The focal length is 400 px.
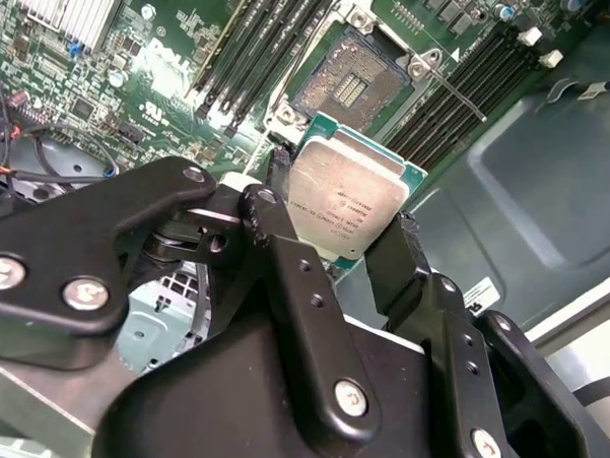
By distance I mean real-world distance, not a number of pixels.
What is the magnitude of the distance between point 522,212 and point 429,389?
162 millimetres

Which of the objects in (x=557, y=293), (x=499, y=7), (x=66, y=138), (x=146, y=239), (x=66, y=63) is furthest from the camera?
(x=66, y=138)

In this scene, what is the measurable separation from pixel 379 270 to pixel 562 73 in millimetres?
190

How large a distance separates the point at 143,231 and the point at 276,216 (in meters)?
0.03

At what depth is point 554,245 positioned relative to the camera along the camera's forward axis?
186mm

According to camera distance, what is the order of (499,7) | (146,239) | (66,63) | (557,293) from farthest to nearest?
1. (66,63)
2. (499,7)
3. (557,293)
4. (146,239)

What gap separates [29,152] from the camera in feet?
0.90

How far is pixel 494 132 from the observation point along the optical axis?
0.27 meters

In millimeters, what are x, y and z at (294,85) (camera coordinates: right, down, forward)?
(-6, -89, 249)

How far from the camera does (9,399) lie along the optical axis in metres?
0.06

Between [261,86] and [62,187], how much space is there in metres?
0.15

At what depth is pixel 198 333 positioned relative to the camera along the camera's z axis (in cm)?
31.0

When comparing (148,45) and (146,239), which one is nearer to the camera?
(146,239)

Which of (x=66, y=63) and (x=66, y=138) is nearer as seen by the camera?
(x=66, y=63)

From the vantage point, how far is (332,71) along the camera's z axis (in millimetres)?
244

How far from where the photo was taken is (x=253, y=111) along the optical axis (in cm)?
26.0

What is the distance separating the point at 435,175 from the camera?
0.28m

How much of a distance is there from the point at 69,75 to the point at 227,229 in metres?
0.21

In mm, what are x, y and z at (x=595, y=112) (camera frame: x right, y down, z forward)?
(153, -61, 206)

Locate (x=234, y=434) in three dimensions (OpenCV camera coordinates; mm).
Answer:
(-10, 29, 57)

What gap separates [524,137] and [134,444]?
26.1 centimetres

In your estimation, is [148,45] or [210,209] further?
[148,45]

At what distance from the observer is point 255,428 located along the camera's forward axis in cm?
5.9
